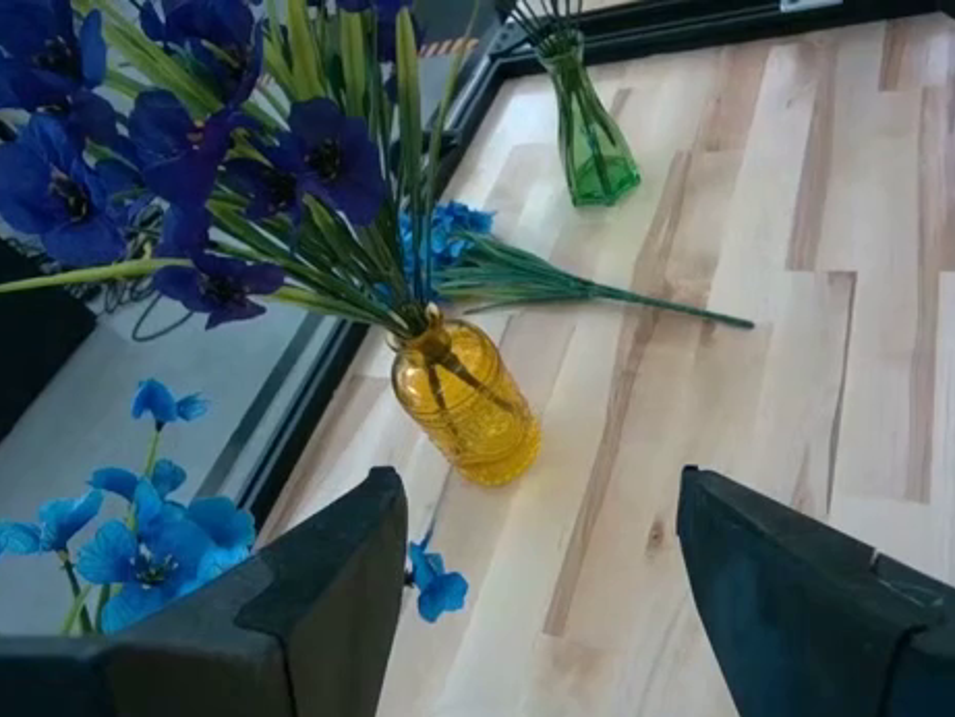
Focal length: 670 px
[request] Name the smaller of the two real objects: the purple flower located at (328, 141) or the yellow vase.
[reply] The purple flower.
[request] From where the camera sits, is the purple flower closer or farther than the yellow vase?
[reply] Closer.
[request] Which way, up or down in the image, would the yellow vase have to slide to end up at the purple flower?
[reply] Up.
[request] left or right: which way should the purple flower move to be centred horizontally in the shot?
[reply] Right.
